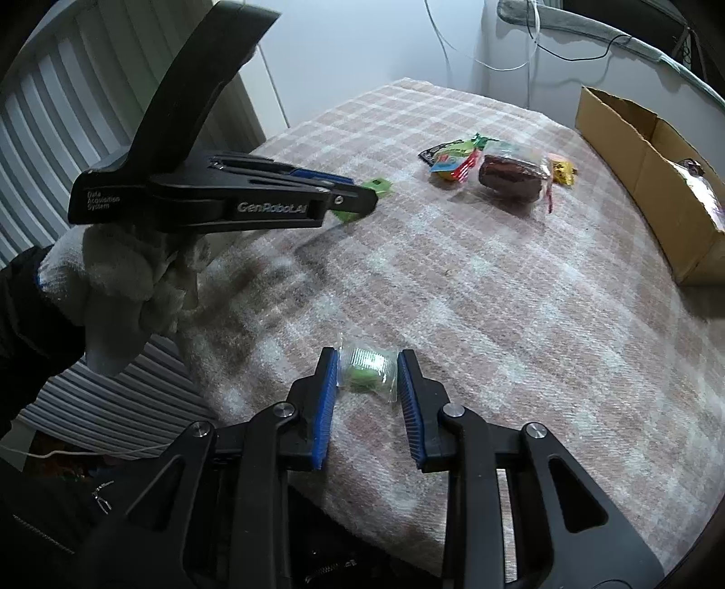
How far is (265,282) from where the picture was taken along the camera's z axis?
171mm

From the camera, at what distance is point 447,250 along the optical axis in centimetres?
16.1

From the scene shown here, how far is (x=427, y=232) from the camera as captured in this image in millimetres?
172

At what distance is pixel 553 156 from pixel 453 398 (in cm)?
23.7

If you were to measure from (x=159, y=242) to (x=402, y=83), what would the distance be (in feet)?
1.394

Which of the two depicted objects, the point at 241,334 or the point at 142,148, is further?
the point at 241,334

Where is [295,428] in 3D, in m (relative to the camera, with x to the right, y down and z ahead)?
(-0.020, 0.042, 0.072)

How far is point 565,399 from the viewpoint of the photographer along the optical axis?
99 mm

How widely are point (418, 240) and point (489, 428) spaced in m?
0.123

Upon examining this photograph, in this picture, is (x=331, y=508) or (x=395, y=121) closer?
(x=331, y=508)

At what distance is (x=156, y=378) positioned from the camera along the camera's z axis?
516 mm

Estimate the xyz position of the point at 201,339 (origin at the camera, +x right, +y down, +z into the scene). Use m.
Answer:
(-0.105, 0.034, 0.155)

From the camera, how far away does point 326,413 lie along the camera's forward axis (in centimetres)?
8.5

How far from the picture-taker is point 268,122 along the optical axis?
0.308 metres

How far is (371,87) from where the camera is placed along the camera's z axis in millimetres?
384

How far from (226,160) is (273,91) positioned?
0.240 meters

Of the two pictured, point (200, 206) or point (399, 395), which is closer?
point (200, 206)

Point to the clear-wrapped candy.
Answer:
(368, 367)
